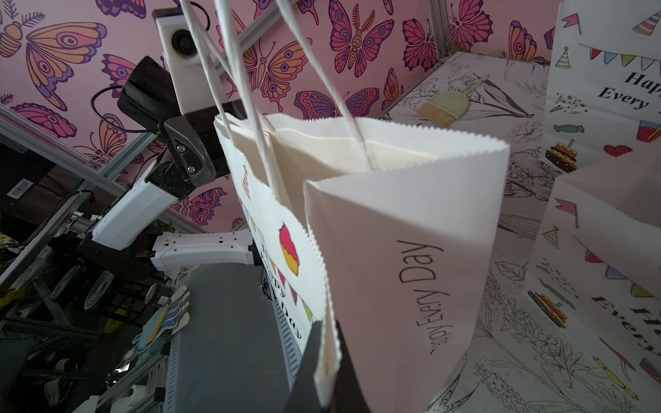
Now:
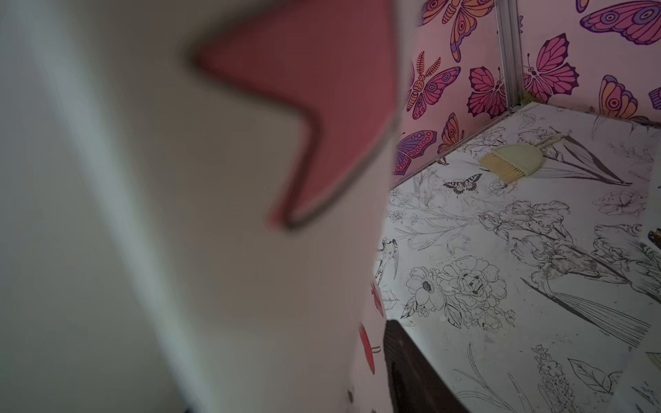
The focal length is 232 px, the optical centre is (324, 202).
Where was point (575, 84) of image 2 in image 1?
[490, 31]
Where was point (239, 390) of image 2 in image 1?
moved
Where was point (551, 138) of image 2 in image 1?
[474, 83]
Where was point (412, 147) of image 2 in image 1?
[358, 106]
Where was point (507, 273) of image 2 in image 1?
hidden
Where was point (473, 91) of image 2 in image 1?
[407, 44]
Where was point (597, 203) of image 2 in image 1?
[510, 135]
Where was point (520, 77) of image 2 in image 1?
[446, 28]
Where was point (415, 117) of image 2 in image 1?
[357, 75]
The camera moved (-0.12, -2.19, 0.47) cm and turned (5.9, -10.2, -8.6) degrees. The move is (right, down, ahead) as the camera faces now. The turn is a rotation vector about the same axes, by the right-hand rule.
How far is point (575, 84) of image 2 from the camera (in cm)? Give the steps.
Same point in image 1: (490, 31)
Lens distortion: small, but non-square pixels can throw off triangulation
Estimated depth ≈ 56.8 cm
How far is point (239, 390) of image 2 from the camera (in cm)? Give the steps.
Same point in image 1: it moved, so can't triangulate
Estimated depth ≈ 6.7 cm
